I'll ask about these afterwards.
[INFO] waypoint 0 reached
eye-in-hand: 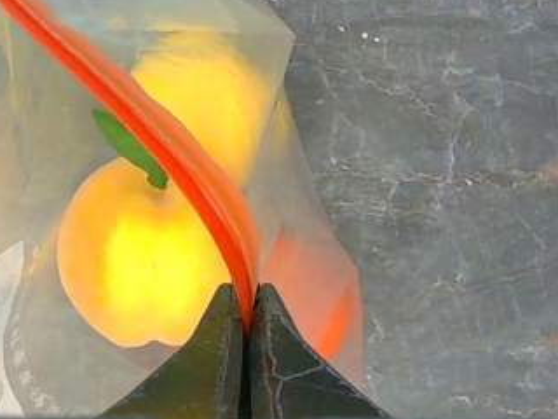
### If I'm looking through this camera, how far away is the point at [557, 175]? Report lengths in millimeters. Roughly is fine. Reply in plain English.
400 millimetres from the camera.

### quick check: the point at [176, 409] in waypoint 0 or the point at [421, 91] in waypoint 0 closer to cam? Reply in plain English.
That's the point at [176, 409] in waypoint 0.

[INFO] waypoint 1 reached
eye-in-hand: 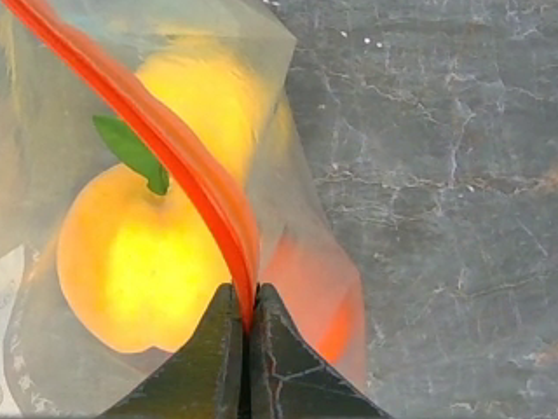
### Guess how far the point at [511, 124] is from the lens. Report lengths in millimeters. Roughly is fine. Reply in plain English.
Depth: 395 millimetres.

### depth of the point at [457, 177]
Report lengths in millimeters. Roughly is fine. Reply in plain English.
391 millimetres, roughly.

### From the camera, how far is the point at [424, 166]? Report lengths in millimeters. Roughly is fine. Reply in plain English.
About 389 millimetres.

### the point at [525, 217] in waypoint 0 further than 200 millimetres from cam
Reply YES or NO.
YES

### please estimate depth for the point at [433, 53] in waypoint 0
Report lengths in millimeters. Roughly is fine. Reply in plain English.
Maybe 389 millimetres.

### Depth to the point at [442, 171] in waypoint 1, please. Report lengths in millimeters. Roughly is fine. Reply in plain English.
390 millimetres, roughly.

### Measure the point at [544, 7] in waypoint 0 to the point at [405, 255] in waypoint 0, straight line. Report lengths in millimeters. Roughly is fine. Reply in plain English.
Somewhere around 164 millimetres.

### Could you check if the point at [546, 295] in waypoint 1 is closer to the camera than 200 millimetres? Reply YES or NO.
NO

